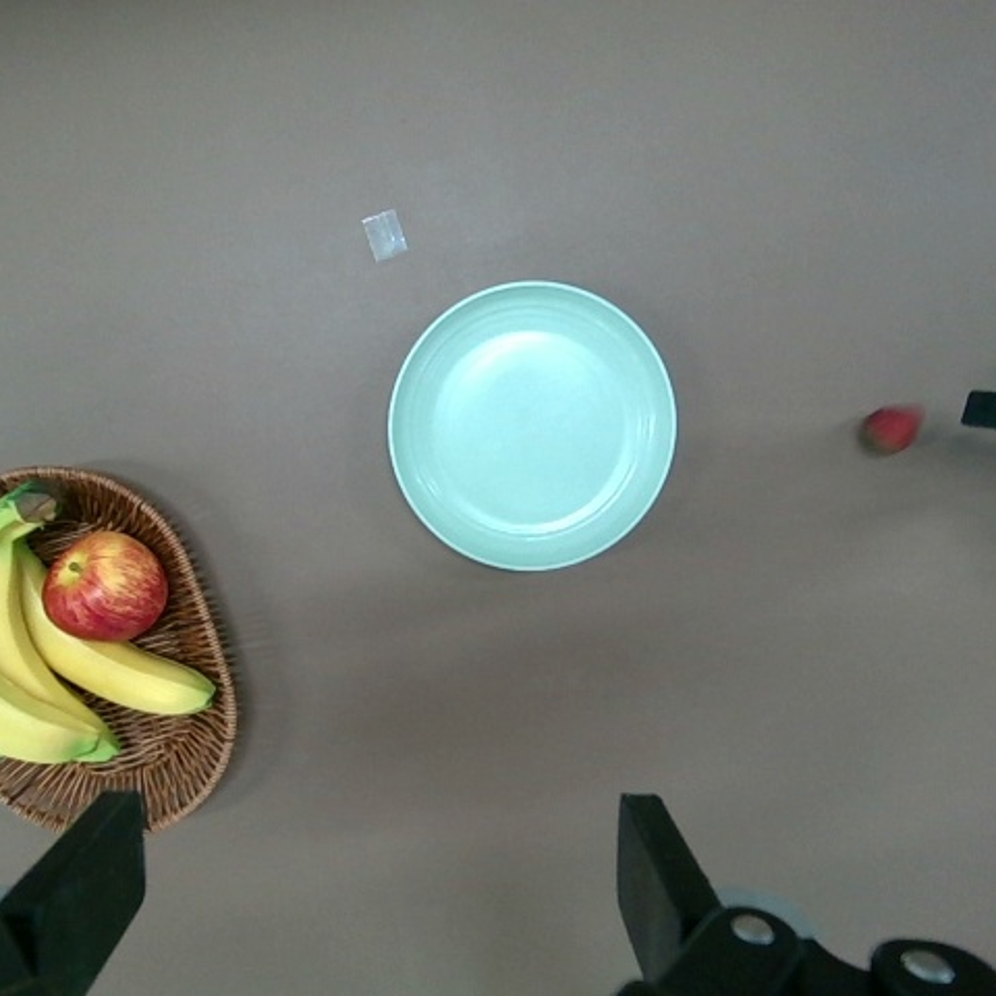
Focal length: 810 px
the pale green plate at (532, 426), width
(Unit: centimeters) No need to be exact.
20 centimeters
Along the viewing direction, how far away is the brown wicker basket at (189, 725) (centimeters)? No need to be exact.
59 centimeters
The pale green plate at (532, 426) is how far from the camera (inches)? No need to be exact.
22 inches
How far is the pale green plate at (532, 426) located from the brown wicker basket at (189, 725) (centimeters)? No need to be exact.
33 centimeters
